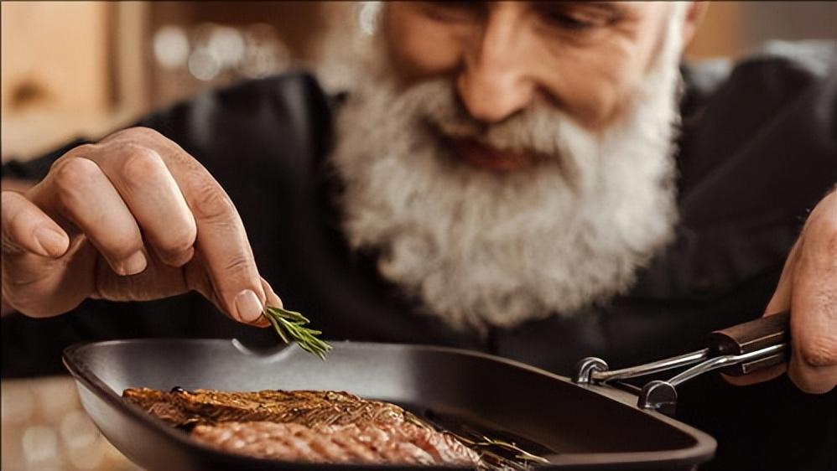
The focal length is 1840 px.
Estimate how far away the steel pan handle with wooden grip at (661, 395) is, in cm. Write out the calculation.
Endpoints: (573, 381), (789, 331)
Actual size ≈ 9.6 cm
Apparent size = √((789 − 573)² + (381 − 331)²) = 222 px
Depth = focal length × actual size ÷ apparent size = 1840 × 9.6 ÷ 222 = 79.6 cm
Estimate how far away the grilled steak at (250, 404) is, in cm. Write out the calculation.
Endpoints: (136, 406), (401, 407)
Actual size ≈ 10.9 cm
Apparent size = √((401 − 136)² + (407 − 406)²) = 265 px
Depth = focal length × actual size ÷ apparent size = 1840 × 10.9 ÷ 265 = 75.7 cm
